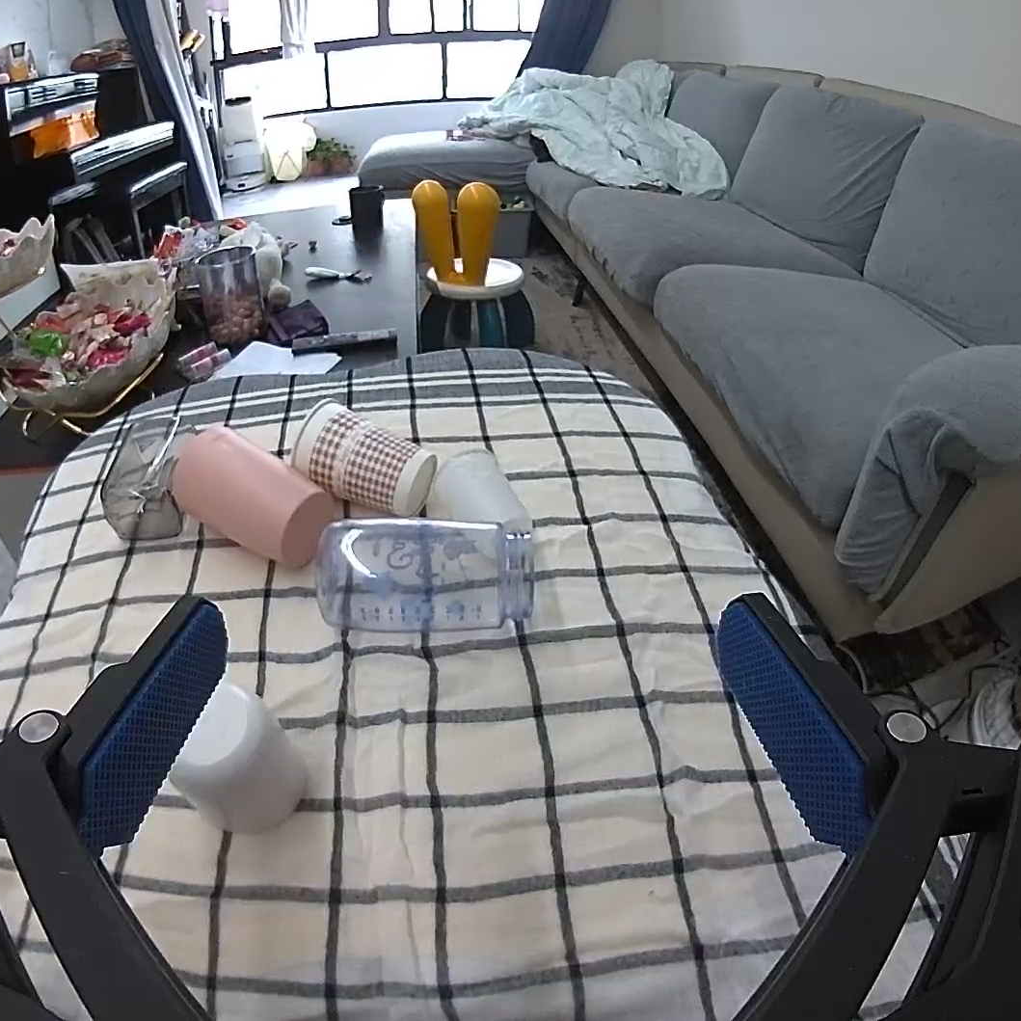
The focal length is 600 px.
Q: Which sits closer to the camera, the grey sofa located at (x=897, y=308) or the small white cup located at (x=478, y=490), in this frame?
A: The small white cup is the nearer one.
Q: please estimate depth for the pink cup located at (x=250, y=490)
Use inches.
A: The depth is 15.1 inches.
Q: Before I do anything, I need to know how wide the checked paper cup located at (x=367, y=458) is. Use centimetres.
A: My estimate is 6.2 centimetres.
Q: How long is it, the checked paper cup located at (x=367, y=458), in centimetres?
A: Approximately 10.6 centimetres.
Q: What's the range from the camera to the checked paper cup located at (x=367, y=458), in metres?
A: Roughly 0.419 metres.
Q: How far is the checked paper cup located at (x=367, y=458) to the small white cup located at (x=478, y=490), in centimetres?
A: I get 8.3 centimetres.
